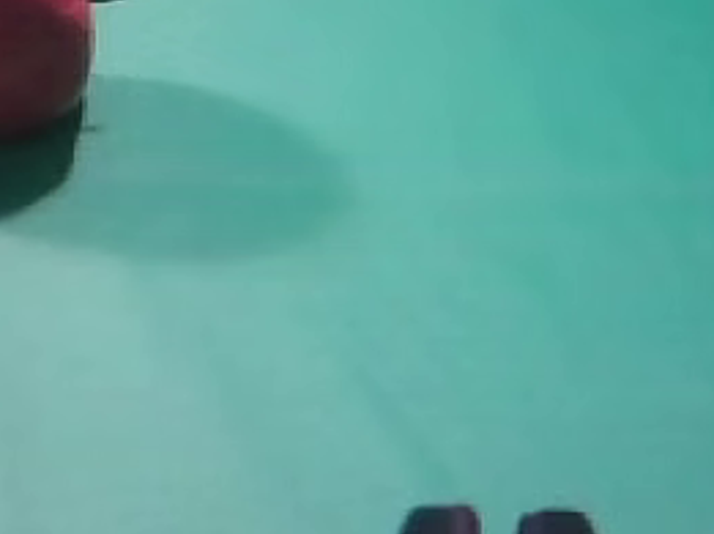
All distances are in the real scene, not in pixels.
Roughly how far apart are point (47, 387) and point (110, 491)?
38 mm

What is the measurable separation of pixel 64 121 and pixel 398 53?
0.365ft

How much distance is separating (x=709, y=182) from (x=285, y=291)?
0.133 meters

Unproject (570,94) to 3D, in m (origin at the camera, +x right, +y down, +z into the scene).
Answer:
(0.069, -0.056, 0.433)

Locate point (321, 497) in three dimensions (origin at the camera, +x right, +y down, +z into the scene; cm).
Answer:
(-0.8, 5.1, 30.5)

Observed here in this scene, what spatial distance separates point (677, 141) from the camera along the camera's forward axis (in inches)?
16.24

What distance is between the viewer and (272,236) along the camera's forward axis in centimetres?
37.7

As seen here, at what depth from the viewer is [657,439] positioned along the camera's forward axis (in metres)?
0.316

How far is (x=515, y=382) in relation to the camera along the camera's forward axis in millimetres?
332

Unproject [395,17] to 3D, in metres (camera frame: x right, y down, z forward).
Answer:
(0.013, -0.088, 0.473)

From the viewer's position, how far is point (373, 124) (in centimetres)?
42.1

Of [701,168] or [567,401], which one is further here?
[701,168]

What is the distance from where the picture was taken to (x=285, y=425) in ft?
1.054

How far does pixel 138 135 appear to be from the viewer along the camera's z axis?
0.416m

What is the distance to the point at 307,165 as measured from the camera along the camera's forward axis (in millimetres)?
403

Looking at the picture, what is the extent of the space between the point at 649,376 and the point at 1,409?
155 mm

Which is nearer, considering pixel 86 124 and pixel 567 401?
pixel 567 401

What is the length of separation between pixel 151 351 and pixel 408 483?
76 millimetres

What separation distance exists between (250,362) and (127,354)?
30 millimetres

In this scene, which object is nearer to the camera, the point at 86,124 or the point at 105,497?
the point at 105,497

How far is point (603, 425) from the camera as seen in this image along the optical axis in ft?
1.048
